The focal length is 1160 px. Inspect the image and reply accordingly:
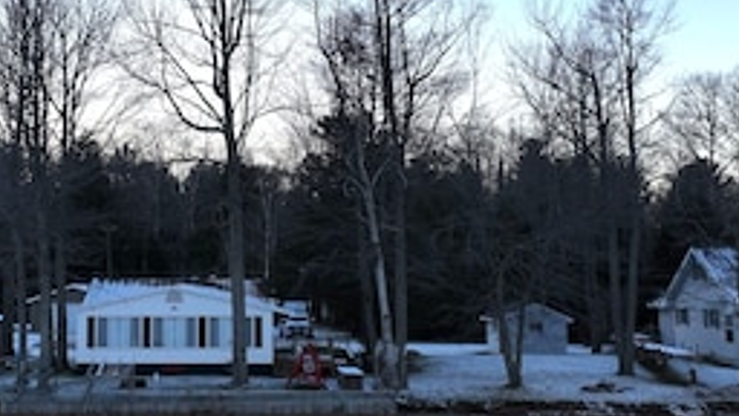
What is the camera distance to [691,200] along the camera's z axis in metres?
57.9

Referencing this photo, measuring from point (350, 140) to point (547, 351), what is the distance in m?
16.7

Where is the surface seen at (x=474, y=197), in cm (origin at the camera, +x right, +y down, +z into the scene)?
(331, -35, 3856)

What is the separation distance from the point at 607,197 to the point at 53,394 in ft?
63.6

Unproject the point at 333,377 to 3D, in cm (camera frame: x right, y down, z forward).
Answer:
(-116, 514, 3606)

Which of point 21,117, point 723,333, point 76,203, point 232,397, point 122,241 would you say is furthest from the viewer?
point 122,241

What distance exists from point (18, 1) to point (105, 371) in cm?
1282

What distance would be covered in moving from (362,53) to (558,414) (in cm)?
1311

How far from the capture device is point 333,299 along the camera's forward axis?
59.5m

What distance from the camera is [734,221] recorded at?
3899 centimetres

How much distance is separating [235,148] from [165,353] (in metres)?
9.65

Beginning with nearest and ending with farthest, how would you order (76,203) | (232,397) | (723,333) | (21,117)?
(232,397), (21,117), (723,333), (76,203)

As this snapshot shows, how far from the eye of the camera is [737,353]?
4538cm

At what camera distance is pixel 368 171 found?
36.9 m

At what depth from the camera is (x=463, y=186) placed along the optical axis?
39121mm

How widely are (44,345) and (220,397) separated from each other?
7496 mm

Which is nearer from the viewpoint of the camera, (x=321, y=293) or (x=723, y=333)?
(x=723, y=333)

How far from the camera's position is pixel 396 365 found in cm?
3358

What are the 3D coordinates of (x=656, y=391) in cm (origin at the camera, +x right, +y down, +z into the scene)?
(787, 508, 3439)

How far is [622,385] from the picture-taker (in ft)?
117

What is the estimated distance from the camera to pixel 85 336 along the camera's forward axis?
3919 centimetres

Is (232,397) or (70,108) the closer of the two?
(232,397)

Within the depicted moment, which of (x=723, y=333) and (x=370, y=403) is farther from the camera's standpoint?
(x=723, y=333)
